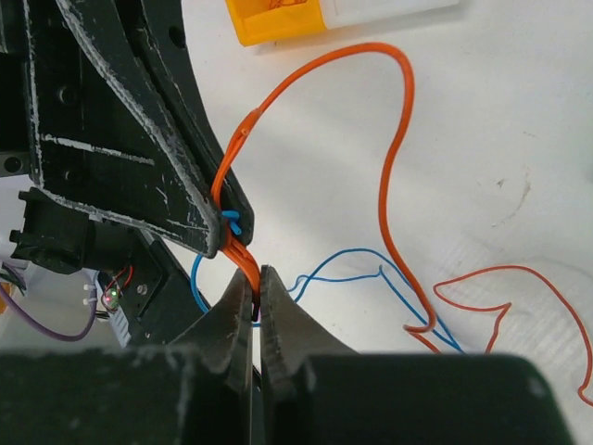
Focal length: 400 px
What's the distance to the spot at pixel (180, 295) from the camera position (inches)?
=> Roughly 17.4 inches from the viewpoint.
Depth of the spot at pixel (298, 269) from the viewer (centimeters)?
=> The depth is 35.6 centimeters.
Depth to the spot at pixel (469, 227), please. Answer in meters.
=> Looks like 0.282 meters.
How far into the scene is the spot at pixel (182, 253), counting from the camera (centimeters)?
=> I'd estimate 46.2 centimeters.
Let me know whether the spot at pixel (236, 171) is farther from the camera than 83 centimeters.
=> Nope
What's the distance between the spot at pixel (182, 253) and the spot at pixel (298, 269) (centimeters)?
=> 17.3 centimeters
